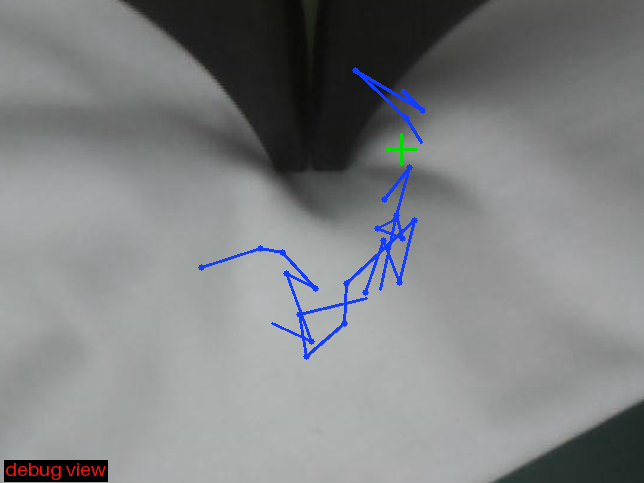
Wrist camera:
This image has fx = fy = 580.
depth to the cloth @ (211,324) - 125 mm.
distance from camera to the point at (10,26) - 136 mm.
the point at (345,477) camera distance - 120 mm.
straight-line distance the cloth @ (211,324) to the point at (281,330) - 16 mm.
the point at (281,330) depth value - 123 mm.
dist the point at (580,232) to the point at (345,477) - 67 mm.
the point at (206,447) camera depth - 126 mm.
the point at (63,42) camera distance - 135 mm.
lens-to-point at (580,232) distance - 111 mm.
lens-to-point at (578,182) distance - 111 mm.
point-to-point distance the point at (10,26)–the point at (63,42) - 13 mm.
